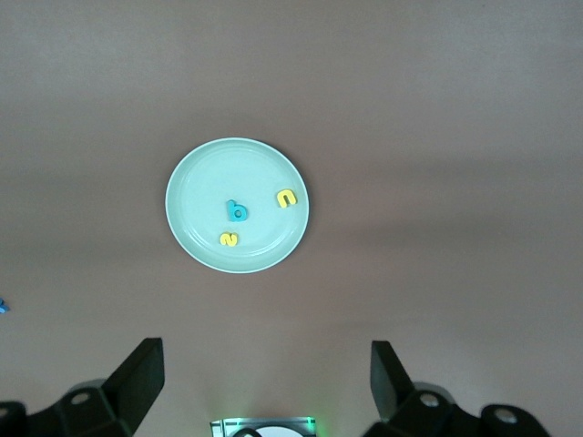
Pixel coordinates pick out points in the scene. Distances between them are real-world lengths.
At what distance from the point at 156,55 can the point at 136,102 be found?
6.6 cm

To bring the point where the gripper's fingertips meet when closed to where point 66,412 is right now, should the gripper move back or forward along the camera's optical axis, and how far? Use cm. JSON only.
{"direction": "back", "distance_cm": 6.5}

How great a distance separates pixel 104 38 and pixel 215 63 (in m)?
0.14

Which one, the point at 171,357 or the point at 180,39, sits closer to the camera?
the point at 180,39

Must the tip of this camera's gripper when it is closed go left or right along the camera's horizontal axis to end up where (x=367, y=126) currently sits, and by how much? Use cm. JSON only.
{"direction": "right", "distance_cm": 11.2}

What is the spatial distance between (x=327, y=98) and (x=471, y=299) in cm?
39.7

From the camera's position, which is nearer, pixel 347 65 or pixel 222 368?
pixel 347 65

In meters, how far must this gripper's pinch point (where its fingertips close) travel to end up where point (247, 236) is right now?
0.37

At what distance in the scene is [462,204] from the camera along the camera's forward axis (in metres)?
0.52

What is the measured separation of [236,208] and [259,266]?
9.4 cm

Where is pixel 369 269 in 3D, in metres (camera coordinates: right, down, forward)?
(0.119, 0.077, 0.555)

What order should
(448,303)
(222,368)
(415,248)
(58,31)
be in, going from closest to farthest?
1. (58,31)
2. (415,248)
3. (448,303)
4. (222,368)

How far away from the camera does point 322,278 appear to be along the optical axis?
55.9 cm

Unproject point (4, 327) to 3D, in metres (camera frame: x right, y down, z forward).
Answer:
(-0.479, 0.178, 0.578)

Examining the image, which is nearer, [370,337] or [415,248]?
[415,248]

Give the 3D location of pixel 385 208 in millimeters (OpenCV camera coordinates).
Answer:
(136, -16, 522)

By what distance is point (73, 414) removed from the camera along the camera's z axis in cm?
9.8

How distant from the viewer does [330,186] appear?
20.04 inches

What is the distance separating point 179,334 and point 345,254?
30.9 centimetres

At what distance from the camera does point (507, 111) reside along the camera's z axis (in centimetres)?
47.8

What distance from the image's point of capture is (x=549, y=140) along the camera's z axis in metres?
0.49

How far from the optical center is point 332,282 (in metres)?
0.56

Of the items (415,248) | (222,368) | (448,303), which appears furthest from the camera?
(222,368)

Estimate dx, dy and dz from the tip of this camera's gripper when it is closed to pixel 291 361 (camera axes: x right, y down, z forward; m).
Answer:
(0.008, 0.189, 0.451)

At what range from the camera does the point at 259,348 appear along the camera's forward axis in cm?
60.3

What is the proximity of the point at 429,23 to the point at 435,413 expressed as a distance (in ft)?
1.56

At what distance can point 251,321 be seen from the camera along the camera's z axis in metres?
0.58
